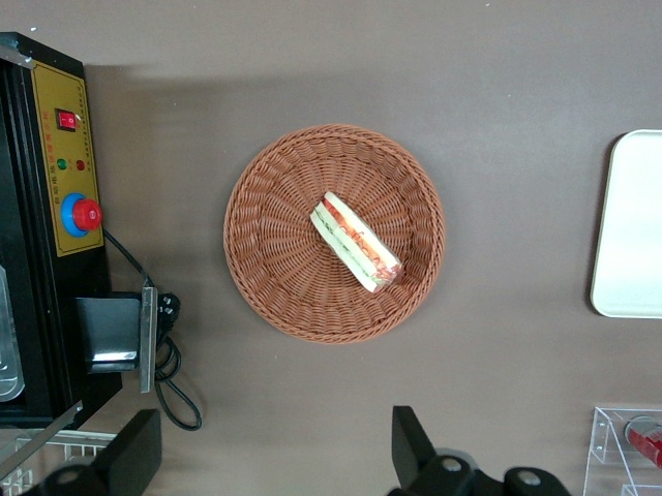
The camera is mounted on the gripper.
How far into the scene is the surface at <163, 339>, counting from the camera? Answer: about 61.0 cm
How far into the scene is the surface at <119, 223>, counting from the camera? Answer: about 59.5 cm
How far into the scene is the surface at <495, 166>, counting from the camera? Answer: about 56.1 cm
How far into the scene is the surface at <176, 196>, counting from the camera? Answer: about 58.4 cm
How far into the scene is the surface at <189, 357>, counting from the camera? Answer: about 62.8 cm
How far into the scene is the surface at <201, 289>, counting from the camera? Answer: about 60.8 cm
